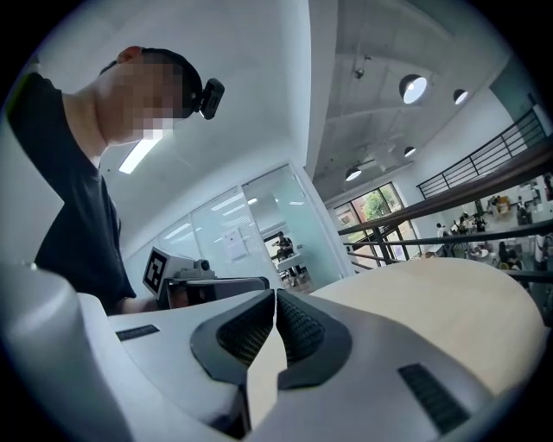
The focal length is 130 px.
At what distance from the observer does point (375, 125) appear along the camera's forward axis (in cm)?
287.7

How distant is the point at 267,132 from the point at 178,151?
5.652 feet

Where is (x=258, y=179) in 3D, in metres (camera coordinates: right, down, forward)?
(-0.292, -0.705, 2.037)

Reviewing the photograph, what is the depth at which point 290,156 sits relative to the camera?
196.2 cm

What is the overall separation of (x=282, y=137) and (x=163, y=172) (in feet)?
8.316

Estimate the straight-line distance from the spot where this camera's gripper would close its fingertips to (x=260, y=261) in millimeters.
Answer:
1789

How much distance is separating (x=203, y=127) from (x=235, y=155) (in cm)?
77.8

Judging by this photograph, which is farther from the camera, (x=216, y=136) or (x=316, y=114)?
(x=216, y=136)

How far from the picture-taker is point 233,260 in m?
1.865

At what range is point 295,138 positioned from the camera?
70.52 inches

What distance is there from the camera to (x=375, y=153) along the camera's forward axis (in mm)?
3100

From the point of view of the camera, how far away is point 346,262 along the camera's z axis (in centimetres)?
171.7

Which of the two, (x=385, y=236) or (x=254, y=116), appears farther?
(x=385, y=236)

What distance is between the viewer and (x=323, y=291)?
0.715m

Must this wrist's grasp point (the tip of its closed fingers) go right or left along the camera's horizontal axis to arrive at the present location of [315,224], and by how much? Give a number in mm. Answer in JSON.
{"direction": "right", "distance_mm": 587}

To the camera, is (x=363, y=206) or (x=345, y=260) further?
(x=363, y=206)

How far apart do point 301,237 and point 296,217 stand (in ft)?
1.241

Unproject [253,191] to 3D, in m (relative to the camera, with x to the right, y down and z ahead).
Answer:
(-0.406, -0.563, 2.216)

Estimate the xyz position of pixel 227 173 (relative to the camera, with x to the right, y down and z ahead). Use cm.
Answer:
(-85.7, -87.9, 210.7)

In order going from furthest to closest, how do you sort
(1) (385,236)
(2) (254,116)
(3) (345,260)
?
(1) (385,236)
(2) (254,116)
(3) (345,260)

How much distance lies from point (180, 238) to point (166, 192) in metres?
1.174

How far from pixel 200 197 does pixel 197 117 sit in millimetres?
1371

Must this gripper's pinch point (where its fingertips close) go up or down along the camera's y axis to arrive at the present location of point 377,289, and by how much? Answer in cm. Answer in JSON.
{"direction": "down", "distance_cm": 24.1}

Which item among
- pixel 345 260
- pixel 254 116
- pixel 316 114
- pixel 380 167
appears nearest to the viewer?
pixel 316 114

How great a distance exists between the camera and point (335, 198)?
13.548 ft

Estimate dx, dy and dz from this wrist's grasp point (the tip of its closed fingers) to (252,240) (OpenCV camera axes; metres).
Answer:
(-0.343, 0.196, 1.754)

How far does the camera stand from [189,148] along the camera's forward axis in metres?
1.992
